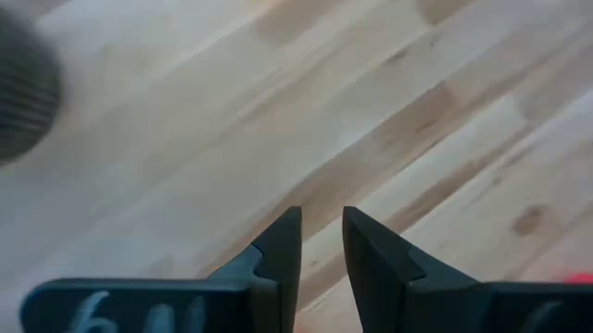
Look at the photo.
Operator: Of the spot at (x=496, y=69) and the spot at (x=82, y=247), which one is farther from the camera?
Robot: spot at (x=496, y=69)
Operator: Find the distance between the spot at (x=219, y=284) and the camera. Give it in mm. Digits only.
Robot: 35
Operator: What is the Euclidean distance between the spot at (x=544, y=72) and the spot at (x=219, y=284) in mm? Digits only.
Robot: 363
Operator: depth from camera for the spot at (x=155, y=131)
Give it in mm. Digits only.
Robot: 239
